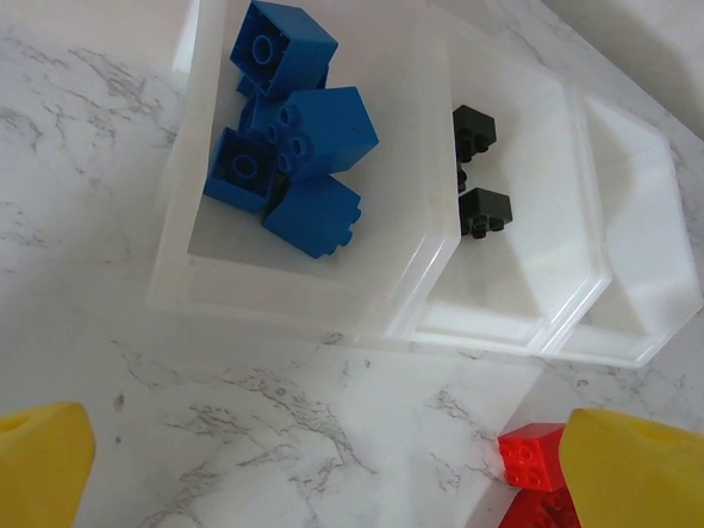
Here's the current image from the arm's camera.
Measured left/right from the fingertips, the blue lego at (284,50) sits 2.2 cm left.
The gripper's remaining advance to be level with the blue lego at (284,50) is 18.5 cm.
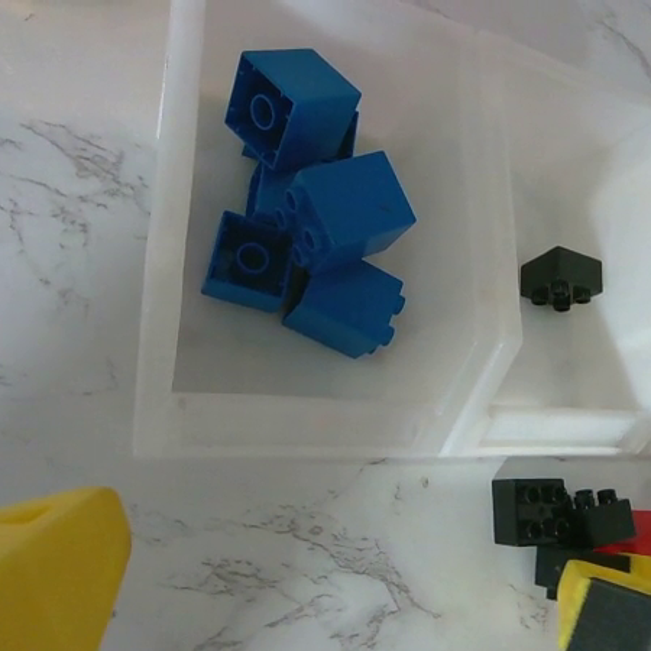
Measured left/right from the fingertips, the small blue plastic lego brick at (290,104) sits 4.9 cm left.
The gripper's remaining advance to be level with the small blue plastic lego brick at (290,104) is 16.6 cm.
